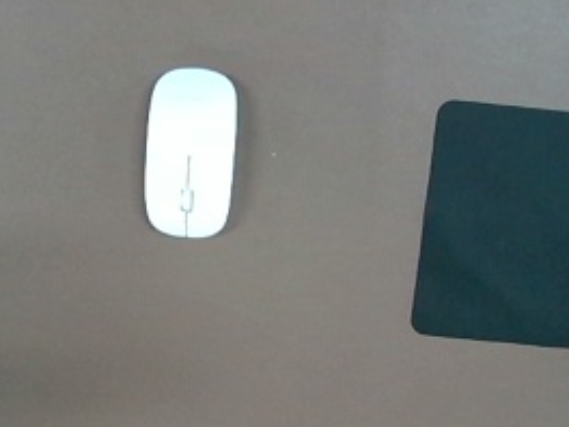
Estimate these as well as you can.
Not the length, the width: how wide is the mouse located at (192, 108)? Answer: 57mm
